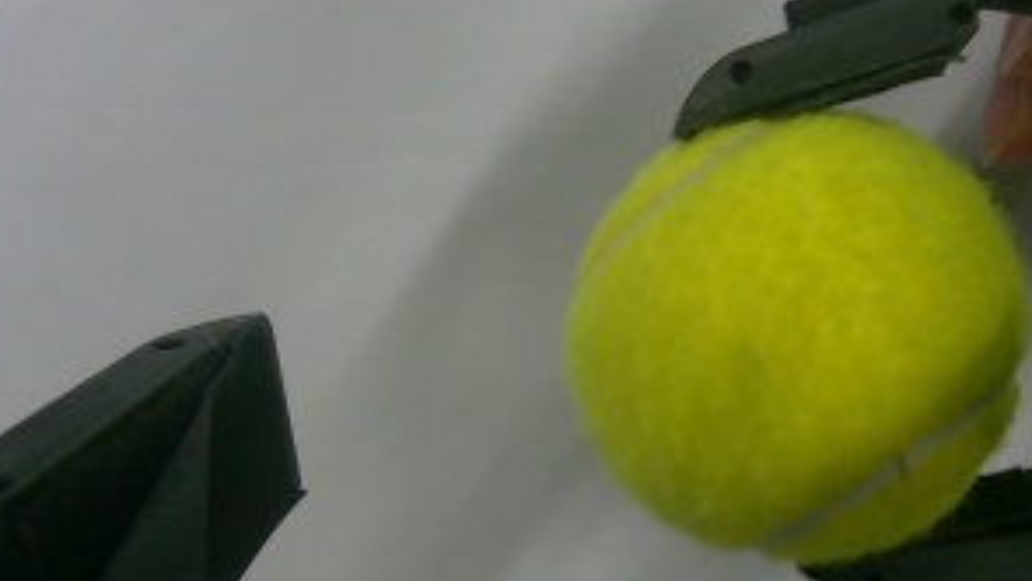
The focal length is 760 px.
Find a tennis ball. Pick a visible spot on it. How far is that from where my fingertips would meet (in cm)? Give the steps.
Where the fingertips would meet: pixel (667, 356), depth ≈ 10.8 cm
Tennis ball: pixel (799, 309), depth ≈ 9.7 cm
Ahead = object depth - fingertip depth = 9.7 - 10.8 = -1.1 cm
Right of the fingertips ≈ 1.6 cm
Down from the fingertips ≈ -0.6 cm
Total distance = √(ahead² + right² + down²) = √((-1.1)² + 1.6² + (-0.6)²) = 2.0 cm
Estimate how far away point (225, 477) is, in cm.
7.6
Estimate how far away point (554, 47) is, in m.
0.16
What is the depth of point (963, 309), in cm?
9.8
